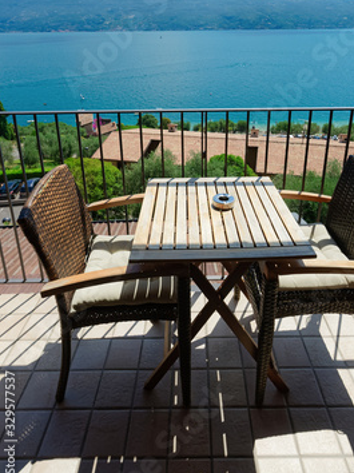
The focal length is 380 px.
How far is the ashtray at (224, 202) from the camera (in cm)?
197.9
